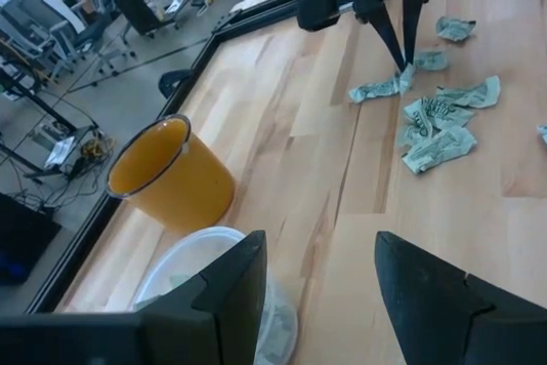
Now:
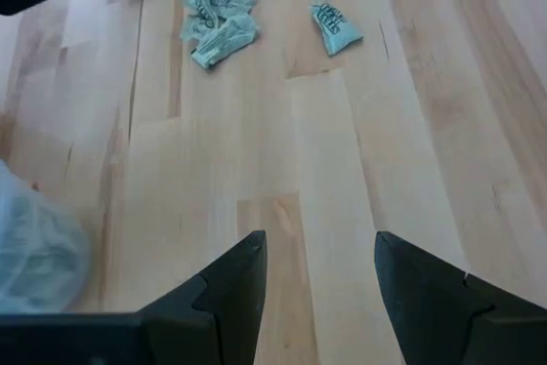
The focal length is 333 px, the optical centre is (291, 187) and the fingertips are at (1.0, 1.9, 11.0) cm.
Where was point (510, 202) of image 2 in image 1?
out of view
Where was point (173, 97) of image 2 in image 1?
[380, 194]
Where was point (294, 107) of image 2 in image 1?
[512, 228]
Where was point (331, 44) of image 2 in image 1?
out of view
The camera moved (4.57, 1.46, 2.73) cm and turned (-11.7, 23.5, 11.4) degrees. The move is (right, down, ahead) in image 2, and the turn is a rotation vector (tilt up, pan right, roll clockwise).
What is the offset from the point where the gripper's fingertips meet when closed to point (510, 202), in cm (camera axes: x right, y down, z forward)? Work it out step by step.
Match in image 1: out of view, so can't triangulate
Estimated depth ≈ 19.2 cm
Right of the camera ≈ 12.8 cm
Down from the camera ≈ 0.9 cm
Offset = (right, down, depth) - fingertips = (12.8, 0.9, 19.2) - (1.0, 1.9, 11.0) = (11.8, -1.0, 8.2) cm
Is that point where the fingertips would close? no
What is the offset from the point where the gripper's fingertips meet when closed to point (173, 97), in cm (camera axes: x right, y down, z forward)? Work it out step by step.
Match in image 1: (380, 194)
Lens distortion: small
Without the rotation = (380, 194) rotated by (11.7, -23.5, -11.4) degrees = (235, 121)
Parallax in x = 235 - 173 = 62 px
Pixels from centre = 235 - 291 = -56 px
Depth = (focal length · move right - pixels from centre · move ahead) / parallax = (333 · 4.57 - (-56) · 2.73) / 62 = (1521.81 - (-152.88)) / 62 = 1674.69 / 62 = 27.0 cm
Right of the camera = (x - centre x) · depth / focal length = (173 - 291) · 27.0 / 333 = -9.6 cm
Down from the camera = (y - centre y) · depth / focal length = (97 - 187) · 27.0 / 333 = -7.3 cm
Offset = (right, down, depth) - fingertips = (-9.6, -7.3, 27.0) - (1.0, 1.9, 11.0) = (-10.6, -9.2, 16.0) cm
Is that point where the fingertips would close? no
